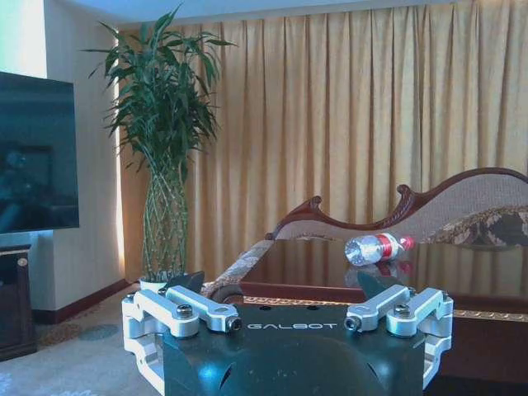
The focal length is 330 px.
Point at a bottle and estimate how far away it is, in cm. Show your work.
Location: (367, 249)
Opposite edges: (377, 234), (382, 260)
Apparent size = √((382 - 377)² + (260 - 234)²) = 26 px
Real size ≈ 6.0 cm
Distance = focal length · real size / apparent size = 330 · 6.0 / 26 = 76.2 cm
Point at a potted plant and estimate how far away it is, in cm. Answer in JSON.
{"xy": [162, 109], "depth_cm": 205.2}
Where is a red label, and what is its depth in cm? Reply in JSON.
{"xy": [388, 247], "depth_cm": 73.2}
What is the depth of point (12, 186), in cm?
190.3
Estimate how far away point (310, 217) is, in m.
2.171
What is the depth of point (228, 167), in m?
2.816
